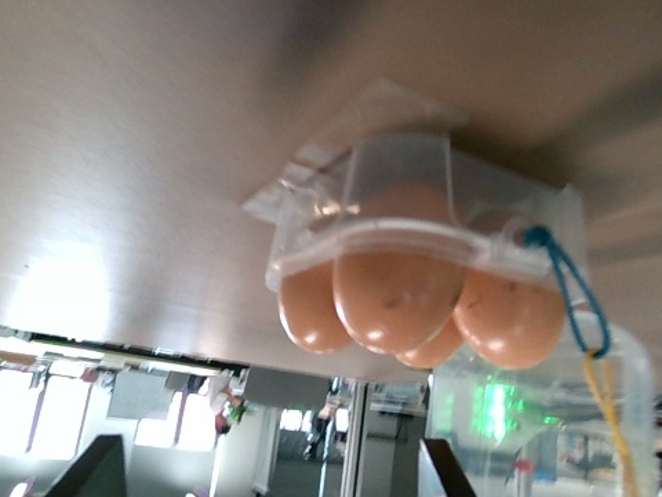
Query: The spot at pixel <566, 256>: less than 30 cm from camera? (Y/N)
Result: Y
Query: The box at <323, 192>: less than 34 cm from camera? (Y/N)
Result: Y
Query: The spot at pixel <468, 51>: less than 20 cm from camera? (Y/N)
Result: Y
